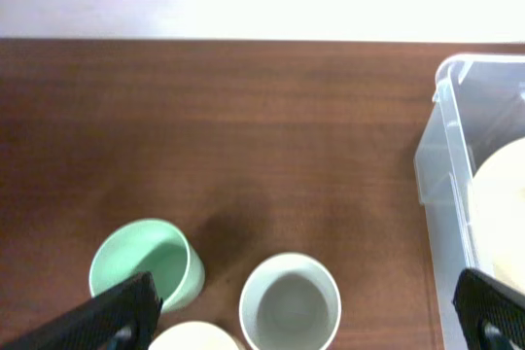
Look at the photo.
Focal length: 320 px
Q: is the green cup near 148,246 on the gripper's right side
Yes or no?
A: No
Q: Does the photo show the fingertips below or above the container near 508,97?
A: Below
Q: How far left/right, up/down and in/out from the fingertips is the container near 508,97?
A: Right 191 millimeters / up 8 millimeters / forward 232 millimeters
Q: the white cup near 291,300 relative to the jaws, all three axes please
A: Left 17 millimeters / down 176 millimeters / forward 154 millimeters
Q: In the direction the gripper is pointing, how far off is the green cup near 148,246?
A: ~169 millimeters
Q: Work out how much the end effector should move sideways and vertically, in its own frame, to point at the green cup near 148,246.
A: Left 154 millimeters / down 121 millimeters
